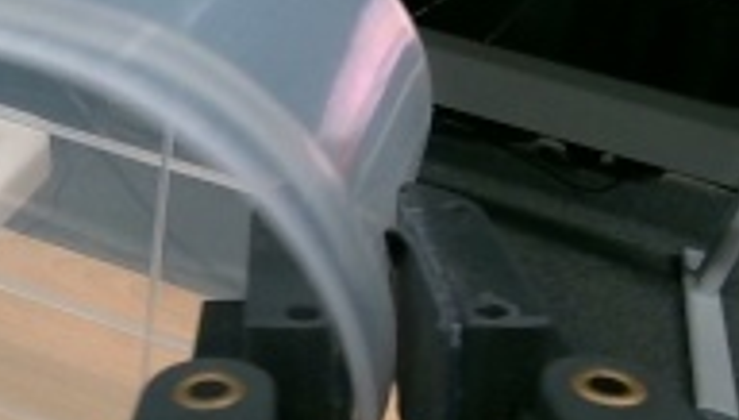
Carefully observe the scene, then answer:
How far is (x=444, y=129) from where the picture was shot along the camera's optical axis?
2.113 m

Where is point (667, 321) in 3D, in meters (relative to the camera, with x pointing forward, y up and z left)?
(1.671, -0.214, -0.568)

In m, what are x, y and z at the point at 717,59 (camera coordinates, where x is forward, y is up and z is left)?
(1.813, 0.315, -0.722)

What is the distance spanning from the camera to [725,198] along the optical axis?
2108 millimetres

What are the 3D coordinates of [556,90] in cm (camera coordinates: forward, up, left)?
(162.3, 22.7, -34.9)

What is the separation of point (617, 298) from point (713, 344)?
0.629 feet

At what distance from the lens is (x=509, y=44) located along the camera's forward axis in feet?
6.100

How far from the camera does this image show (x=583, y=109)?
5.353 ft

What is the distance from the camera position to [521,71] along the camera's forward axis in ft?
5.303

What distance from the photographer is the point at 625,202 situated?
6.589 ft

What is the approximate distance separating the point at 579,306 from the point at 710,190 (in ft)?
2.227

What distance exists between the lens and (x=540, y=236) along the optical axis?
1821mm

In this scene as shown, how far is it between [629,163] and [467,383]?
2.085 m

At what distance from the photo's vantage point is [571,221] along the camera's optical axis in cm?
189.1

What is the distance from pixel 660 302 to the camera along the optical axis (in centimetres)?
172.0

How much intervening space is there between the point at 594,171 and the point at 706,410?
0.779 m
